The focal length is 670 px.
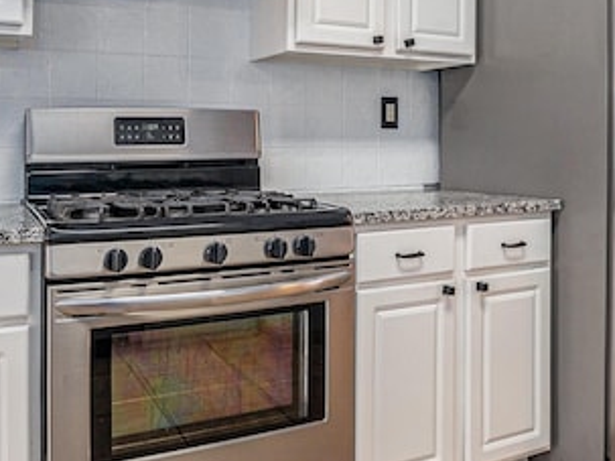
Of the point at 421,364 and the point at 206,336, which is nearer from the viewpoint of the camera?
the point at 206,336

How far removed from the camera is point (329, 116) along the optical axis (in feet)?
8.69

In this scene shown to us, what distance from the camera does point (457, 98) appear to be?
2.75 m

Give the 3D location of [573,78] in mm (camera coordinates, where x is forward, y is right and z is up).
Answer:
(2251, 874, 509)

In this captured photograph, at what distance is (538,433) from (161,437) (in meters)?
1.34

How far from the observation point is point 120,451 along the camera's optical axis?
167 cm

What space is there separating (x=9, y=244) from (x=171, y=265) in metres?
0.38

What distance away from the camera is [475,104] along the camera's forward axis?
8.71 ft

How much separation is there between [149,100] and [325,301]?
954 mm

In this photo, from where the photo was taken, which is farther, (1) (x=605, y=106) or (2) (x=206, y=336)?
(1) (x=605, y=106)

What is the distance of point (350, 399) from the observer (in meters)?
1.98

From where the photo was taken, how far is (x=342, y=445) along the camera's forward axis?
1980 millimetres

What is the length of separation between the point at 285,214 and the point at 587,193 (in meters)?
1.07

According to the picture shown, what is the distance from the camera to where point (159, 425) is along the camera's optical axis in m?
1.73

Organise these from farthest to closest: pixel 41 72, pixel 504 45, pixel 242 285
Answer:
pixel 504 45 → pixel 41 72 → pixel 242 285

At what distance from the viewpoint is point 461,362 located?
2247 mm

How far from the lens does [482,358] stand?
2.29 m

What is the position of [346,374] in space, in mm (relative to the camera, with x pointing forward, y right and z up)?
(1961, 102, -395)

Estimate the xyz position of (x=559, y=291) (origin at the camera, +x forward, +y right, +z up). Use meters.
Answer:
(2.42, 0.85, -0.20)

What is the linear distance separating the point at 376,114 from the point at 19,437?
1.78 metres

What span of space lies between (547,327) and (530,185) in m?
0.49

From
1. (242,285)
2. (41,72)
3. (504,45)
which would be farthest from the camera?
(504,45)
